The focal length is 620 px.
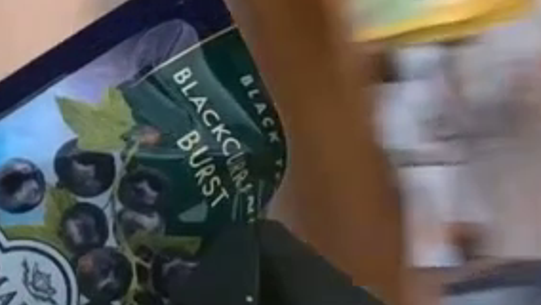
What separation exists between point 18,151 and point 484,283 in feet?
0.508

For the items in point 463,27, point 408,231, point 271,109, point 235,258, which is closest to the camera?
point 235,258

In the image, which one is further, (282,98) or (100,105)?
(282,98)

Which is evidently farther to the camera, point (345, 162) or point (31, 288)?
point (345, 162)

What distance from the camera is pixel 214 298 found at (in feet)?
0.246

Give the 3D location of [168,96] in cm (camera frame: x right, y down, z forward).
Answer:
(-1.8, -1.0, 10.5)

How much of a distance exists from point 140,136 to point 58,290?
29 mm

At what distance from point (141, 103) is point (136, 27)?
13mm

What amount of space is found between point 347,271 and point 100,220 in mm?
126

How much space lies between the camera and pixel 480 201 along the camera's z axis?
0.198 m

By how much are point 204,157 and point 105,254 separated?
0.024m

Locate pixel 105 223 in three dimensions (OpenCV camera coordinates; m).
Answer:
(-0.028, 0.012, 0.103)

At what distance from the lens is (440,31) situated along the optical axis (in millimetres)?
233

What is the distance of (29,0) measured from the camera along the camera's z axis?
0.191 metres

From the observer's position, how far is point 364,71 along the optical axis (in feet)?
0.677

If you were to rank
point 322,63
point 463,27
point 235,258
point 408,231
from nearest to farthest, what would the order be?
point 235,258 < point 408,231 < point 322,63 < point 463,27

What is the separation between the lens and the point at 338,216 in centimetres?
21.4

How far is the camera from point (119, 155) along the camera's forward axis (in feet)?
0.339

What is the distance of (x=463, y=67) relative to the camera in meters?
0.213

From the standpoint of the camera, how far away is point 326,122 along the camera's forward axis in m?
0.216

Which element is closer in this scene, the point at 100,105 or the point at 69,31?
the point at 100,105

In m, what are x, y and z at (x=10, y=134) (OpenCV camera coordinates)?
(-0.044, -0.003, 0.099)
